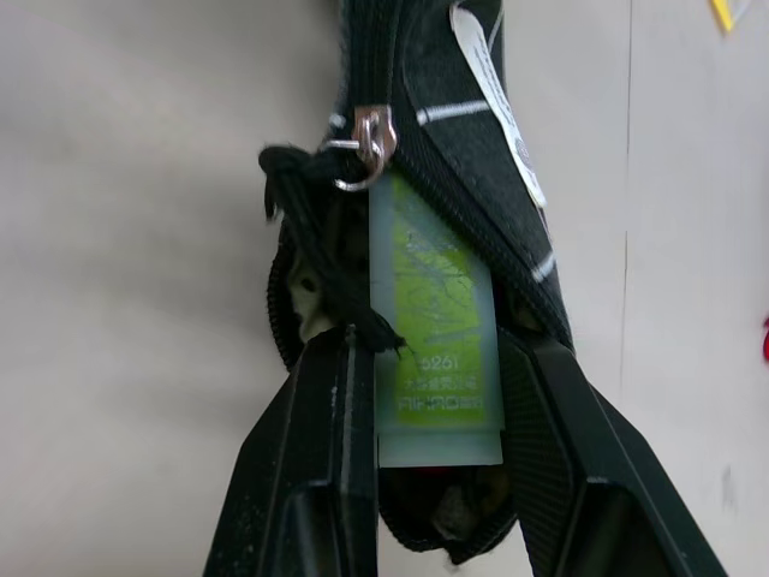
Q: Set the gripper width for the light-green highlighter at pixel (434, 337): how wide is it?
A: 1.9 cm
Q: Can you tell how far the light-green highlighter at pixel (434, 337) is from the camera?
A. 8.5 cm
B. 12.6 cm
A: A
